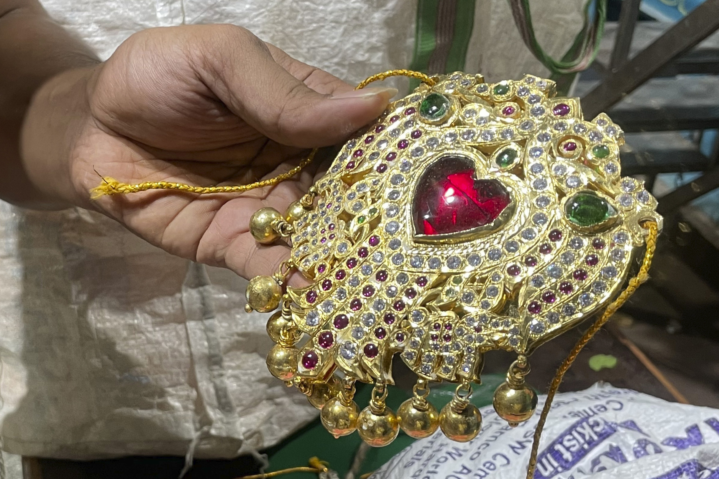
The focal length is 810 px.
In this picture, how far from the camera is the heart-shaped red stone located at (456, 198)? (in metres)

0.225

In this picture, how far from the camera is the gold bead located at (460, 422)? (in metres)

0.214

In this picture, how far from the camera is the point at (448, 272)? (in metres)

0.220

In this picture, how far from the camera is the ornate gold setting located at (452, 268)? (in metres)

0.220

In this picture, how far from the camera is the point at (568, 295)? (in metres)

0.208

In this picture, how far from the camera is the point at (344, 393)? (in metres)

0.229

